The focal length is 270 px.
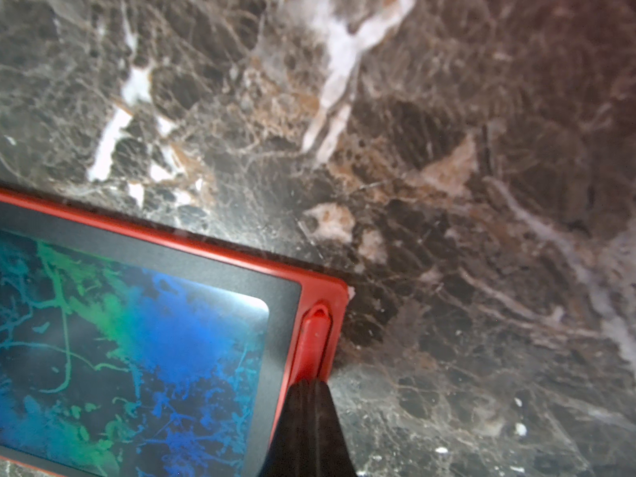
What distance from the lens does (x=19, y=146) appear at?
0.086 m

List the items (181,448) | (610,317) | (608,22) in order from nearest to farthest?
(608,22), (610,317), (181,448)

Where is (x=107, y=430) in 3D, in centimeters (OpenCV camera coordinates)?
(-9.7, 8.2, 11.6)

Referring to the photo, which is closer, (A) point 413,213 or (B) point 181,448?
(A) point 413,213

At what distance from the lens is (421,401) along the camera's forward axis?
0.101 metres

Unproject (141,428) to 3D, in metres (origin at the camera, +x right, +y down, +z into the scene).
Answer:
(-0.078, 0.079, 0.113)

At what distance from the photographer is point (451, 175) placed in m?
0.077

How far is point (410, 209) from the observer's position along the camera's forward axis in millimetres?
81

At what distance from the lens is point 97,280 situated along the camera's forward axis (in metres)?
0.092

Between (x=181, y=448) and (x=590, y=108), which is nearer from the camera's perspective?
(x=590, y=108)

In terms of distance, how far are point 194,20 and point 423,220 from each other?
8.2 centimetres

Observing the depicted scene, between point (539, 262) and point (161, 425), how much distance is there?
15.3 centimetres

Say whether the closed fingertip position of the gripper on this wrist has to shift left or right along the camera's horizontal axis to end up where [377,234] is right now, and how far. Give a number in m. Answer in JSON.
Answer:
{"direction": "right", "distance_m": 0.023}

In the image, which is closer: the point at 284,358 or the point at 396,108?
the point at 396,108

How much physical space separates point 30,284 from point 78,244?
0.030 metres

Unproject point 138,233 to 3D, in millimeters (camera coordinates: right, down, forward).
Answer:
(-60, -2, 86)

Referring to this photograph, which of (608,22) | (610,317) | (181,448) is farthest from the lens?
(181,448)

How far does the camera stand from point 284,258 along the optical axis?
0.292ft

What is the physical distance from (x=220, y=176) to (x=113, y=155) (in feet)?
0.119

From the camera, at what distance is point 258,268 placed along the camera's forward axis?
0.086 metres

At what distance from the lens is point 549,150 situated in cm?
7.4

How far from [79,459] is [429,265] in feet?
0.603

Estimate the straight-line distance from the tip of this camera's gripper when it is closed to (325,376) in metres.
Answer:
0.009

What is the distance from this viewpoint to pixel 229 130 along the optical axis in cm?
7.9

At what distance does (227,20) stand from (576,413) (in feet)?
0.527

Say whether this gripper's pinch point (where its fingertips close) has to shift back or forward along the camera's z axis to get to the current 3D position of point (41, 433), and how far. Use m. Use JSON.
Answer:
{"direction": "forward", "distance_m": 0.027}

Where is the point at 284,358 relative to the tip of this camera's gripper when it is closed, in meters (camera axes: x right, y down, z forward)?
(-0.008, -0.012, 0.001)
